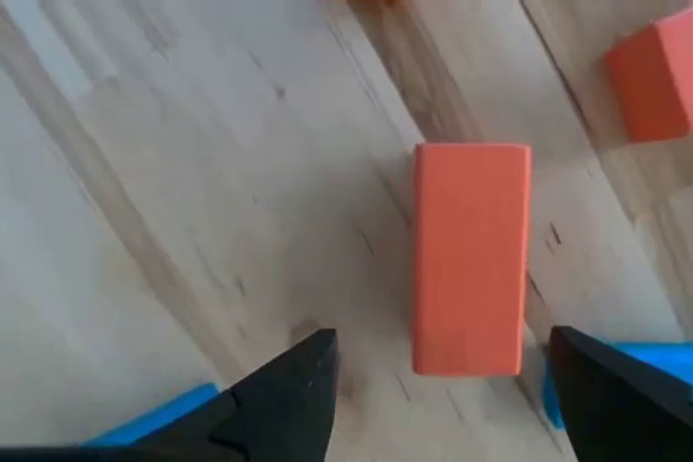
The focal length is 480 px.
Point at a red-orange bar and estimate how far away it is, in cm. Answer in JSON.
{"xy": [470, 257], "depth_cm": 12.3}
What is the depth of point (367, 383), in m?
0.16
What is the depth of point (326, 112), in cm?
14.5
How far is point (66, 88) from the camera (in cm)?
14.3
